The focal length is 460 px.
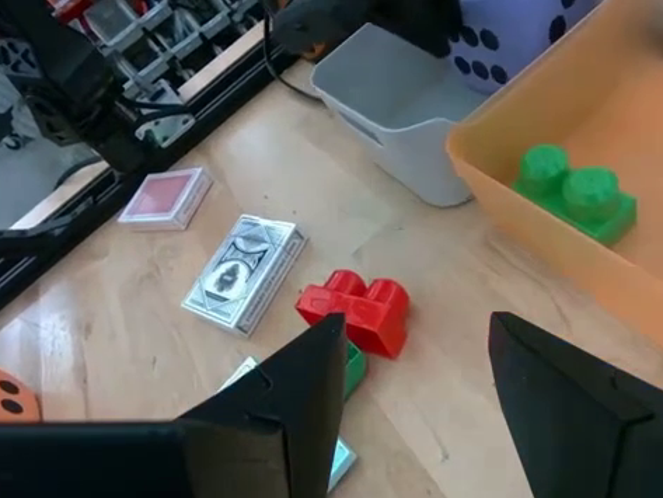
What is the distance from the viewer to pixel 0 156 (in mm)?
3869

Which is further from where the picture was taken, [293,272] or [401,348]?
[293,272]

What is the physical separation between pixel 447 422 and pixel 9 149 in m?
4.554

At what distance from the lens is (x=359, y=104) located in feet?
1.196

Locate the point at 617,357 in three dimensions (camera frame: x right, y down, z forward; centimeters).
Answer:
(13.7, 5.2, 20.3)

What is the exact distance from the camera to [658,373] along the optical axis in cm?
19.0

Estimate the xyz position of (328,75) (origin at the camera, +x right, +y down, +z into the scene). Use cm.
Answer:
(-0.1, -13.1, 34.2)

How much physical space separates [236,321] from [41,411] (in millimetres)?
212

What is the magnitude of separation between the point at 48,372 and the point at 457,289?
1.251 feet

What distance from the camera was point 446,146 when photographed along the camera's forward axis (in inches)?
9.62

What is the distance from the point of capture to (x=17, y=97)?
88.84 inches

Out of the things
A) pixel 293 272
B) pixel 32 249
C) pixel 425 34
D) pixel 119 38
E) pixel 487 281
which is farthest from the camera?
pixel 119 38

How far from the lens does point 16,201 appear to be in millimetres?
3120

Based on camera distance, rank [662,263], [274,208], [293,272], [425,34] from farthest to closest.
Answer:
1. [274,208]
2. [293,272]
3. [425,34]
4. [662,263]

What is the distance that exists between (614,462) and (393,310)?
0.198m

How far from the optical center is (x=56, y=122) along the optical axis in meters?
0.480

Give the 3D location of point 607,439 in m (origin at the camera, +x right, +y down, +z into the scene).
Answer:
(0.037, 0.026, 0.057)

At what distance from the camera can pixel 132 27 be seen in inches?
71.32

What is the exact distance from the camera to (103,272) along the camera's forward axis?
0.488 meters

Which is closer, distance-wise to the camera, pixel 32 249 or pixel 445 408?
pixel 445 408

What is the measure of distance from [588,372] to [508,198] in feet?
0.526

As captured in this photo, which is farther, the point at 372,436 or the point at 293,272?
the point at 293,272

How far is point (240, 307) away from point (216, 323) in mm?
28
